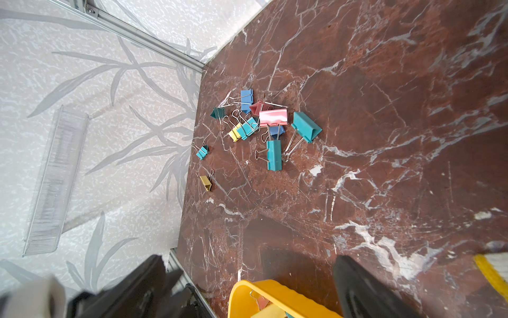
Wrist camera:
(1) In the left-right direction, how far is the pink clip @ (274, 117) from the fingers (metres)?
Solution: Should be 0.045 m right.
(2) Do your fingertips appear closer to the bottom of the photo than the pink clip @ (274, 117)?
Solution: Yes.
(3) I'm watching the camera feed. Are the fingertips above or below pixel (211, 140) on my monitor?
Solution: In the photo, the fingertips are below pixel (211, 140).
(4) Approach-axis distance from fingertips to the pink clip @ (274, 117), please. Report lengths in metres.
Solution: Still 0.259 m.
